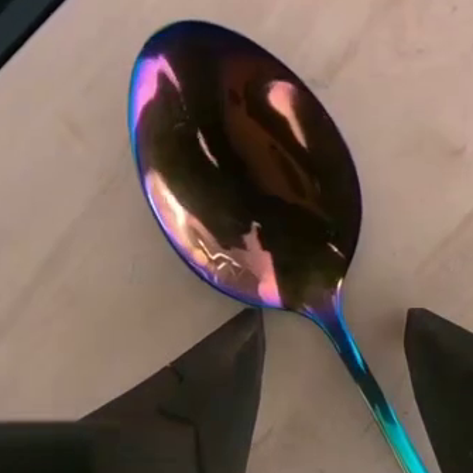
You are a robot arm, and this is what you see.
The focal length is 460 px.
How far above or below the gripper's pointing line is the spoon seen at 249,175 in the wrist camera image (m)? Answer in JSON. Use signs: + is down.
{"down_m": -0.038}
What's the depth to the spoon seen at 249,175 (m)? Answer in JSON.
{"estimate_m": 0.086}
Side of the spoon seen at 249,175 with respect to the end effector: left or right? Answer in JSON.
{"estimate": "left"}
